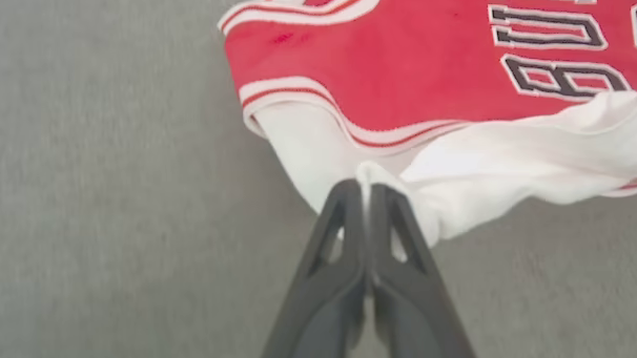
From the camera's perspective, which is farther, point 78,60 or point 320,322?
point 78,60

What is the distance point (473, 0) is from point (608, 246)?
146 mm

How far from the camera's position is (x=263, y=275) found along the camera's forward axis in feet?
0.800

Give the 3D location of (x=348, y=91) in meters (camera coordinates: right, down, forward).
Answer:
(0.014, -0.041, 0.241)

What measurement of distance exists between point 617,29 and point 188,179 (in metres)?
0.238

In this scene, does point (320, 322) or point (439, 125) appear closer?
point (320, 322)

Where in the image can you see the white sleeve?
(504,159)

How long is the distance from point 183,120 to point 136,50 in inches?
2.46

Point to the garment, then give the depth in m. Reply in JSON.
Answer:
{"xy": [440, 6], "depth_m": 0.270}

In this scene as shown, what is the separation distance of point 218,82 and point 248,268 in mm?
106

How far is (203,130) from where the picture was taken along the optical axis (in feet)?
0.909

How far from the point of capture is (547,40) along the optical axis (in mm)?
254

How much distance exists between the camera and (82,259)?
0.848ft

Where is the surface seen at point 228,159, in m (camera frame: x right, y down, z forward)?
(-0.045, -0.011, 0.268)

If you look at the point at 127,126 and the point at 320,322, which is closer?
the point at 320,322

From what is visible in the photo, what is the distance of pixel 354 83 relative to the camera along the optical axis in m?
0.245

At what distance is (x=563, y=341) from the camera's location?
219mm

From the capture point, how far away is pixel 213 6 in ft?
1.033

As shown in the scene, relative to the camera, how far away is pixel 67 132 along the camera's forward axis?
28.9 centimetres
